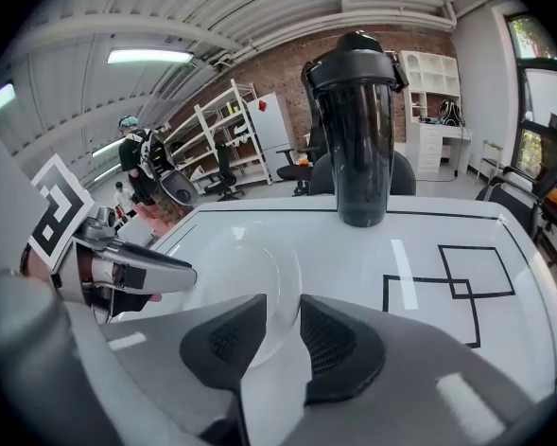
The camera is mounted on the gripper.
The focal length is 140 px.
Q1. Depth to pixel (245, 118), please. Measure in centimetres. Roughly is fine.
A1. 210 cm

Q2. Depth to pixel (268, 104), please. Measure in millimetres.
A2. 1892 mm

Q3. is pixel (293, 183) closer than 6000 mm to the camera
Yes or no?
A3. yes

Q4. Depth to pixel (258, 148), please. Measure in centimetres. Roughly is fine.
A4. 242 cm

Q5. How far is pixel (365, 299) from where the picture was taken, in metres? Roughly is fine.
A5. 0.11 m

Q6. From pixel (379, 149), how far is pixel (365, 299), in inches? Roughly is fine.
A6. 6 in

